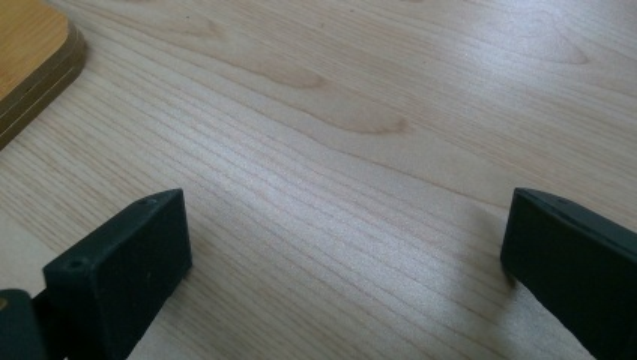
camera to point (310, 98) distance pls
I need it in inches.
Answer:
4.6 in
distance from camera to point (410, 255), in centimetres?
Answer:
9.6 cm
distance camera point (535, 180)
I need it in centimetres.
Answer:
10.4 cm
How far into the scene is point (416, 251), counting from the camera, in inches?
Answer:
3.8 in
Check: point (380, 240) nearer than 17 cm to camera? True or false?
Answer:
True
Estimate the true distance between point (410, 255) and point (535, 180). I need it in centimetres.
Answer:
4.9 cm
